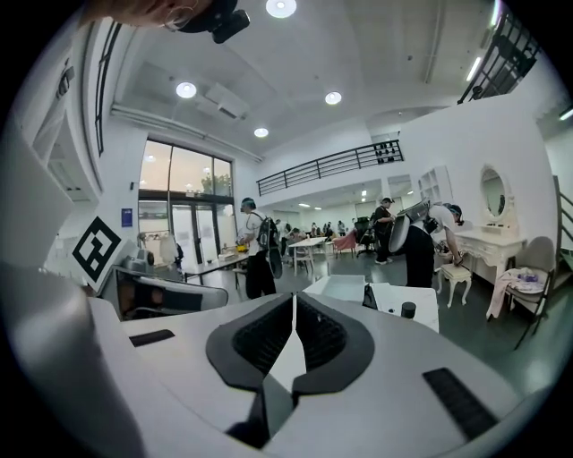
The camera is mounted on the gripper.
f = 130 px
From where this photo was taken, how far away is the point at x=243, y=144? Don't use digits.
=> Seventeen feet
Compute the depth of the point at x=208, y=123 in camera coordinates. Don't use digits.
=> Twelve feet
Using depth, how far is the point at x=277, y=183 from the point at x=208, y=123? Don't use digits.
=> Twelve feet
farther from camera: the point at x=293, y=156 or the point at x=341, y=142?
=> The point at x=293, y=156
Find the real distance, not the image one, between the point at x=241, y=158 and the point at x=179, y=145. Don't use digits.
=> Nine feet
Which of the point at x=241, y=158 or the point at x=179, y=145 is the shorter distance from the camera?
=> The point at x=179, y=145
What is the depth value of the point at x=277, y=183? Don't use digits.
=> Nineteen feet
